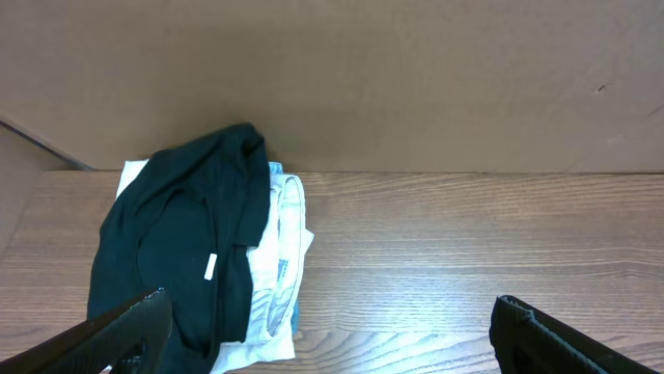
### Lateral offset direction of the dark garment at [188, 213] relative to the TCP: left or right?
left

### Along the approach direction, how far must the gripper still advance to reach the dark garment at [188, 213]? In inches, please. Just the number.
10.6

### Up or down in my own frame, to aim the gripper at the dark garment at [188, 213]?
down

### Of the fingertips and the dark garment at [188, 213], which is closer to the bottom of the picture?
the fingertips

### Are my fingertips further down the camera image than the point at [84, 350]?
no

